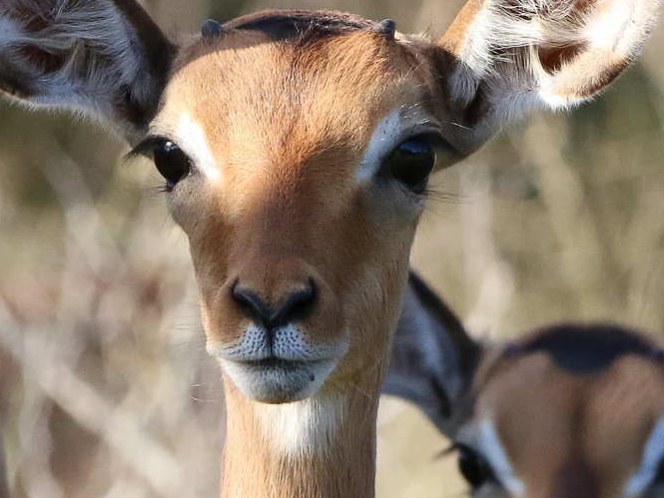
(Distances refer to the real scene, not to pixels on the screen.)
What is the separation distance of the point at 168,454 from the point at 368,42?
8509mm

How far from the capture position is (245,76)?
6201mm

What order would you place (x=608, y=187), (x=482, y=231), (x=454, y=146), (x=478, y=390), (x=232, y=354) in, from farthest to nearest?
1. (x=608, y=187)
2. (x=482, y=231)
3. (x=478, y=390)
4. (x=454, y=146)
5. (x=232, y=354)

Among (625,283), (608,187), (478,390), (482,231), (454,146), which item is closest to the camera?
(454,146)

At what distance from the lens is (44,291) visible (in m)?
19.3

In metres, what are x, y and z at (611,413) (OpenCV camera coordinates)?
(0.68, 0.40, 8.46)

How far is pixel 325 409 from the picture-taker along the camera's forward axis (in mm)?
5941

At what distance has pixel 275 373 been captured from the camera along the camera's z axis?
5.64m

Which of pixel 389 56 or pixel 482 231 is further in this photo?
pixel 482 231

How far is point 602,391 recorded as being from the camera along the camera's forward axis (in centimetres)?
857

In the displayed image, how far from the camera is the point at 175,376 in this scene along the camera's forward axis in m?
14.3

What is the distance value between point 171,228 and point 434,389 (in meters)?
0.81

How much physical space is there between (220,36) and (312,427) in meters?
0.93

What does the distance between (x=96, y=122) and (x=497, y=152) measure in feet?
50.3

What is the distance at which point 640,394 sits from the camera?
8557 millimetres

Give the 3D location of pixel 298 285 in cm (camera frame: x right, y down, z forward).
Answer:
(-5, 6, 552)

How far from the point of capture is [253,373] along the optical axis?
5.66 metres

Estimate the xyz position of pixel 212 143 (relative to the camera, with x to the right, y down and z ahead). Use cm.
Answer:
(-21, -18, 610)

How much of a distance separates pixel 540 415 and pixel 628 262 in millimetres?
10029

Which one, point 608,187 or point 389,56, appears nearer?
point 389,56

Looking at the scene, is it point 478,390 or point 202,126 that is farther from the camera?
point 478,390

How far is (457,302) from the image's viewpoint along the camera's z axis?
18.5m

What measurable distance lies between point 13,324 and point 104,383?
155 inches
